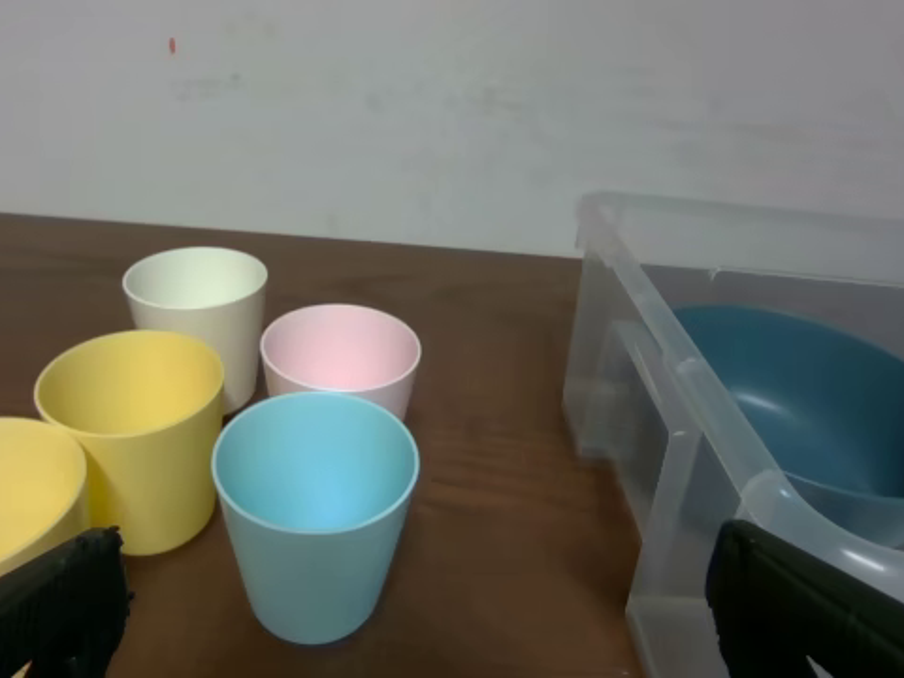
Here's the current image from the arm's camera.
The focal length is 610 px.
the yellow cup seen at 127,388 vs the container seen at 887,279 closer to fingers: The yellow cup.
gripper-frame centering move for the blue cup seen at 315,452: 4 cm to the left, 10 cm down.
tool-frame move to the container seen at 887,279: 30 cm to the right, 6 cm down, 28 cm forward.
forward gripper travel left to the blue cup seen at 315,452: 16 cm.
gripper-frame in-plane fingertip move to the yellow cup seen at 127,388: 14 cm to the left, 9 cm down.
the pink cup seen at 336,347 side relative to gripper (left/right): Left.
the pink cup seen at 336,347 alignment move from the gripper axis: 4 cm to the left, 9 cm down.
